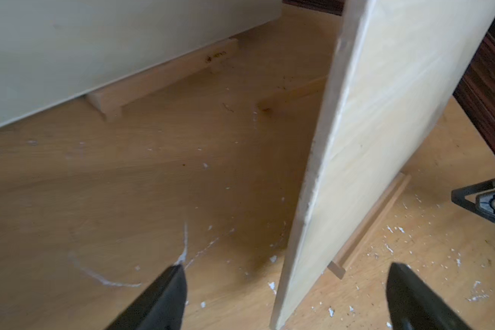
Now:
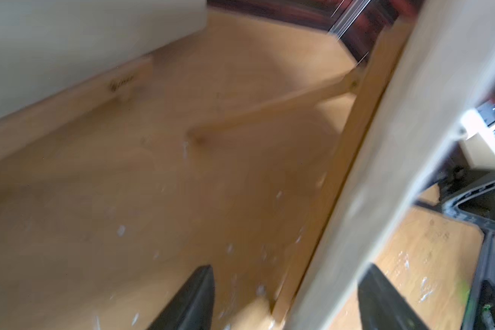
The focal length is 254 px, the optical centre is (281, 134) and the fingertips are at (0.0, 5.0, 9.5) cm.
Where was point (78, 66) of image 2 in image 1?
[188, 41]
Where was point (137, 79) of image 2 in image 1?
[225, 54]
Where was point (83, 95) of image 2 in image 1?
[189, 61]
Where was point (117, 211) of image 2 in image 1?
[203, 151]
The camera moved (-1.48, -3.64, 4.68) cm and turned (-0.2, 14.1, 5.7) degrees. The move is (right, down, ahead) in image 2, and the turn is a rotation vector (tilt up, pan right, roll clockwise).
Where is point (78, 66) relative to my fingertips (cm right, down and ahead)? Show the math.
In image 1: (188, 41)
Lens distortion: small, but non-square pixels can throw off triangulation
Depth ≈ 23.3 cm
Right of the camera ≈ -18.6 cm
Down from the camera ≈ -5.9 cm
Offset = (right, down, depth) - fingertips = (-18.6, -5.9, 23.3) - (0.0, 5.0, 9.5) = (-18.6, -10.9, 13.8) cm
Between the fingers? no
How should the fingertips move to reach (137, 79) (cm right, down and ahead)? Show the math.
In image 1: (225, 54)
Lens distortion: small, but non-square pixels can throw off triangulation
Depth ≈ 28.0 cm
Right of the camera ≈ -16.0 cm
Down from the camera ≈ -5.7 cm
Offset = (right, down, depth) - fingertips = (-16.0, -5.7, 28.0) - (0.0, 5.0, 9.5) = (-16.0, -10.7, 18.5) cm
Between the fingers? no
